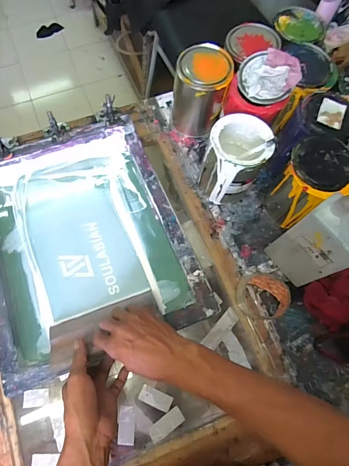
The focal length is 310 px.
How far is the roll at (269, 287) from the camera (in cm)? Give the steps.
Endpoints: (235, 297), (291, 297)
True size ≈ 10.4 cm
Size in the image = 291 - 235 = 56 px
Depth = focal length × true size / size in the image = 310 × 10.4 / 56 = 57.6 cm
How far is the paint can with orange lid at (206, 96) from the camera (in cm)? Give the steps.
Endpoints: (213, 44), (182, 134)
True size ≈ 20.3 cm
Size in the image = √((213 - 182)² + (134 - 44)²) = 95 px
Depth = focal length × true size / size in the image = 310 × 20.3 / 95 = 66.2 cm
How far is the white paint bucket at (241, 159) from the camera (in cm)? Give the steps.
Endpoints: (265, 122), (209, 201)
True size ≈ 19.0 cm
Size in the image = √((265 - 209)² + (201 - 122)²) = 97 px
Depth = focal length × true size / size in the image = 310 × 19.0 / 97 = 60.7 cm
